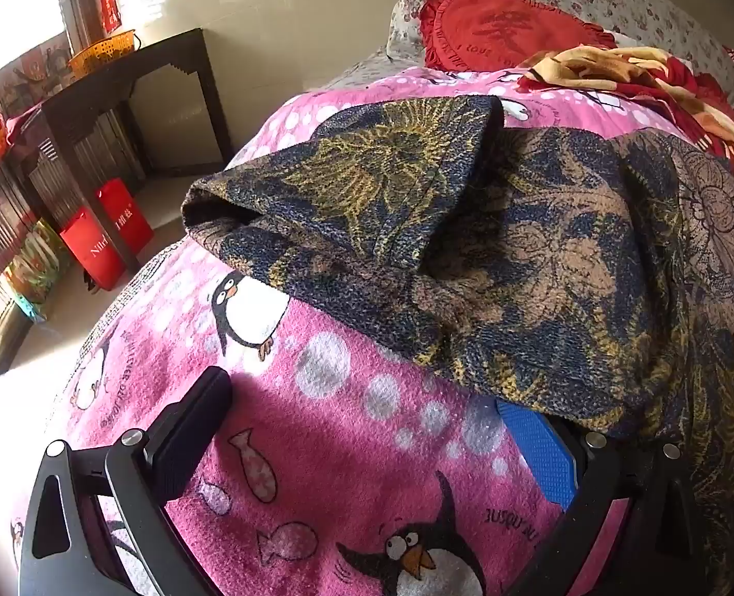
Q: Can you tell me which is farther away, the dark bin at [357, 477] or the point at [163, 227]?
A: No dark bin in view.
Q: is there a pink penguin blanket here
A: Yes.
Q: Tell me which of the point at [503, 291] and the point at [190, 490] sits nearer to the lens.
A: The point at [190, 490].
